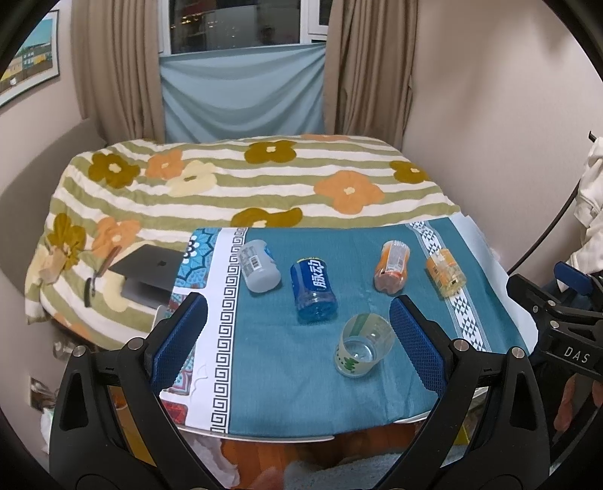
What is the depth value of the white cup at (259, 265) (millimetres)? 365 mm
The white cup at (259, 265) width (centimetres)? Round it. 6 cm
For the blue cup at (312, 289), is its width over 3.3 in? no
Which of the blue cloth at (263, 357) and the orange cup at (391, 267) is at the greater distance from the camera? the orange cup
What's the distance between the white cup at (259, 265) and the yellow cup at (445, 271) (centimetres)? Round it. 34 cm
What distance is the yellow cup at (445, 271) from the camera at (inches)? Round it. 15 in
